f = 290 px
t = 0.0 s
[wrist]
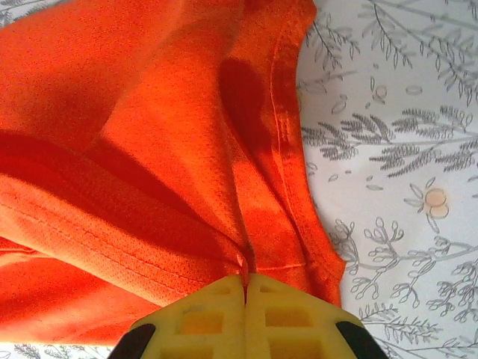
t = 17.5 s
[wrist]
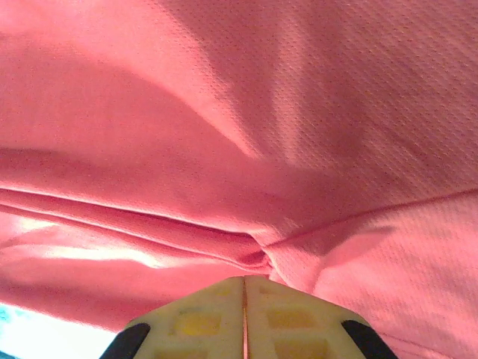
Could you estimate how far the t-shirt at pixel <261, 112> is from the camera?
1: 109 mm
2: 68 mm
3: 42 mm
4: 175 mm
1
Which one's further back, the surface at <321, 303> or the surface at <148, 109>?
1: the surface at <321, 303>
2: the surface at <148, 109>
2
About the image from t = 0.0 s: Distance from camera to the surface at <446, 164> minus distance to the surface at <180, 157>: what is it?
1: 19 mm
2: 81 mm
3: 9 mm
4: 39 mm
4
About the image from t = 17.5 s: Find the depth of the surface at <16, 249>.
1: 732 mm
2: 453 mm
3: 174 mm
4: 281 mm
3
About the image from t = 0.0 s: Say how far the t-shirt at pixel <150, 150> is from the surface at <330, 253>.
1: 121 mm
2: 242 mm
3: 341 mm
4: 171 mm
1
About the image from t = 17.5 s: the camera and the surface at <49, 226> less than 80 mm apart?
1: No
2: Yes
1
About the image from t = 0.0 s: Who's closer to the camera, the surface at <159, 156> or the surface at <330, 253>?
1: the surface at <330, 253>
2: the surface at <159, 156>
2
